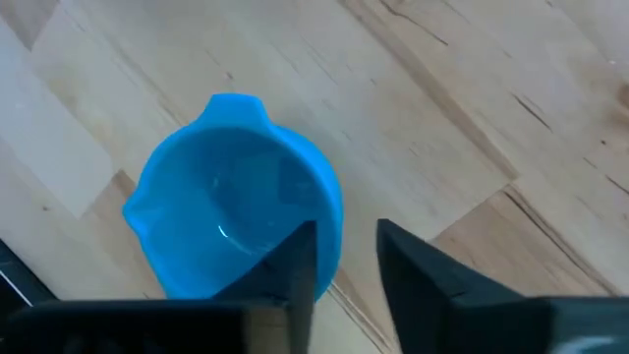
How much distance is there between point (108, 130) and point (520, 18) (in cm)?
18.2

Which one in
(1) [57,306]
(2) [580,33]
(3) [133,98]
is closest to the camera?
(1) [57,306]

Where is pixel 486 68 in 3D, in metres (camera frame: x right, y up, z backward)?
(0.061, 0.040, -0.116)

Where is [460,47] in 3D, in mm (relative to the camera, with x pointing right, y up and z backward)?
(51, 48, -116)

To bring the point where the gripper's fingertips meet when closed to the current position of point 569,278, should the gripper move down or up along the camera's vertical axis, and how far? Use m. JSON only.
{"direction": "down", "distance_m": 0.022}

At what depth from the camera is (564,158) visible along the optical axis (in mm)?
117

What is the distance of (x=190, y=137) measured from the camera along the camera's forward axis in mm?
101

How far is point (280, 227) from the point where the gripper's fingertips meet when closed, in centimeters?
4.1

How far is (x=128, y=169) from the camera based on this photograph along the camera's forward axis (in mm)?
156

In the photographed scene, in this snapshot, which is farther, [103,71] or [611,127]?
[103,71]

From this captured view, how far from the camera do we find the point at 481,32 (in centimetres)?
11.4

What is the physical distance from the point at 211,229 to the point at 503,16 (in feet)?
0.45

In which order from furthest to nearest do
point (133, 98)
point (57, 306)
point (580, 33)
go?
point (133, 98) > point (580, 33) > point (57, 306)

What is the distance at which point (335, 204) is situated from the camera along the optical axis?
0.10 meters

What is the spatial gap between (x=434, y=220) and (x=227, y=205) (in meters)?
0.09

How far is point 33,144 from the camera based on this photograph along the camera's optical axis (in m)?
0.16

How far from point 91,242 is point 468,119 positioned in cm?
19.5

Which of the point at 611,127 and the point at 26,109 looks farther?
the point at 26,109

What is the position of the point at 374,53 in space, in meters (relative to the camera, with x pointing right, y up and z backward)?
(0.021, 0.048, -0.122)

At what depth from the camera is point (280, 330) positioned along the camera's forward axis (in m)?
0.05

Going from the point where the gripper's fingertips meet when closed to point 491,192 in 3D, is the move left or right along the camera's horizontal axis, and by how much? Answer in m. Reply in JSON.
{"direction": "right", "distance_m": 0.057}

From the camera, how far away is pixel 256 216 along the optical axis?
0.14m

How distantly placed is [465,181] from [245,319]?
11.3 centimetres

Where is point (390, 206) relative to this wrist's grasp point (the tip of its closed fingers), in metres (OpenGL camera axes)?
(0.019, 0.006, -0.025)

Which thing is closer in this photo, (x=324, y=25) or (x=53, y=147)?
(x=324, y=25)

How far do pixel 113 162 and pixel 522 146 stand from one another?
7.20 inches

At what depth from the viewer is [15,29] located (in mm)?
152
